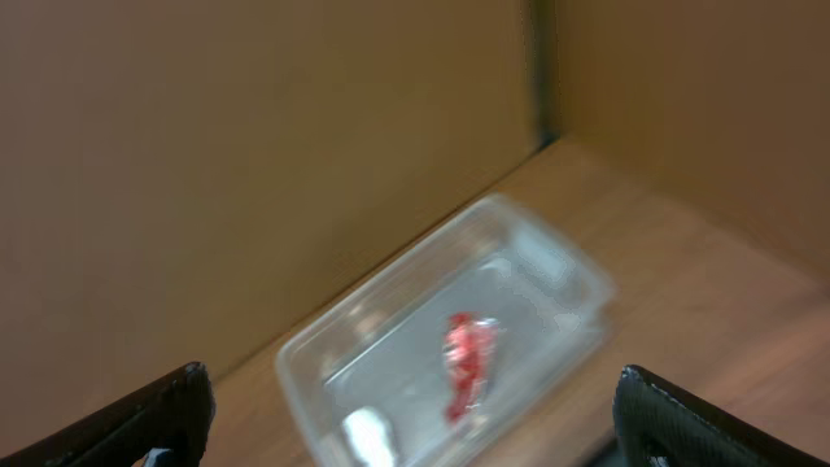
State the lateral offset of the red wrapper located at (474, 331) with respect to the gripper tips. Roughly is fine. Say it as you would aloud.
Right: seven centimetres.
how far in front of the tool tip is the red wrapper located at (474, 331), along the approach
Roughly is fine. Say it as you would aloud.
Thirty-three centimetres.
